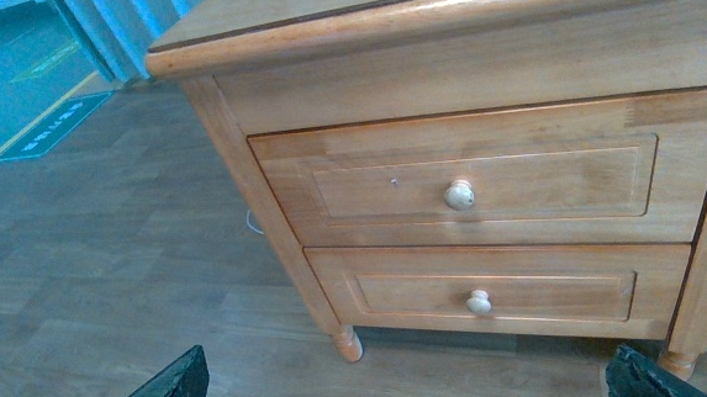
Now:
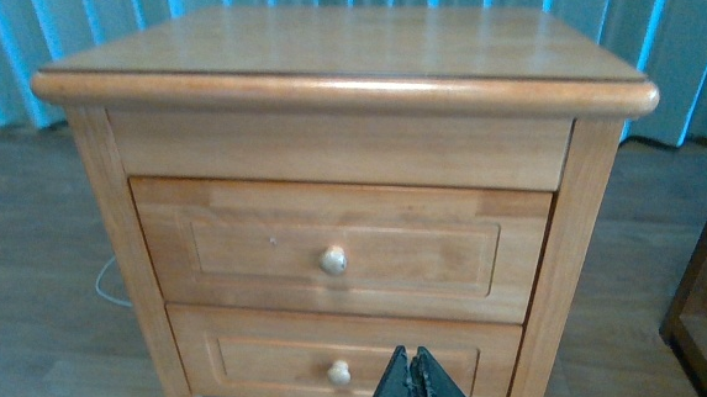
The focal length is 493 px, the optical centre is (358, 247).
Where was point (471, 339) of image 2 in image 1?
[626, 261]
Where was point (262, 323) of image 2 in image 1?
[395, 259]
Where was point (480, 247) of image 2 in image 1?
[633, 162]
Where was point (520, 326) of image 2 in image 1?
[688, 244]
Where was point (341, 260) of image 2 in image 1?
[467, 195]
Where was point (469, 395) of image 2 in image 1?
[626, 317]
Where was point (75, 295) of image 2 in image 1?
[232, 231]
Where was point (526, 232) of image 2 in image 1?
[694, 138]
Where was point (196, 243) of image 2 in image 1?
[320, 191]
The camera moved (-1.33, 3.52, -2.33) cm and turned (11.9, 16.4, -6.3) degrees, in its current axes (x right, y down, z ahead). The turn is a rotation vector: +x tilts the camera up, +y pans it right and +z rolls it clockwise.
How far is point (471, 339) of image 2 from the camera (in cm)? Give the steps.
Same point in image 1: (626, 261)
Lens distortion: small
With the camera's turn undone = (626, 261) rotated by (-11.9, -16.4, 6.3) degrees = (461, 379)
Disparity in y = 379 − 339 = 40 px
Pixels from centre = 379 − 247 = 132 px
Depth = (focal length × move down − pixels from centre × move ahead) / disparity = (493 × 3.52 − 132 × (-2.33)) / 40 = (1735.36 − (-307.56)) / 40 = 2042.92 / 40 = 51.1 cm
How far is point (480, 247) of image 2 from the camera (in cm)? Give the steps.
Same point in image 1: (633, 162)
Lens distortion: small
With the camera's turn undone = (633, 162) rotated by (-11.9, -16.4, 6.3) degrees = (469, 289)
Disparity in y = 289 − 247 = 42 px
Pixels from centre = 289 − 247 = 42 px
Depth = (focal length × move down − pixels from centre × move ahead) / disparity = (493 × 3.52 − 42 × (-2.33)) / 42 = (1735.36 − (-97.86)) / 42 = 1833.22 / 42 = 43.6 cm
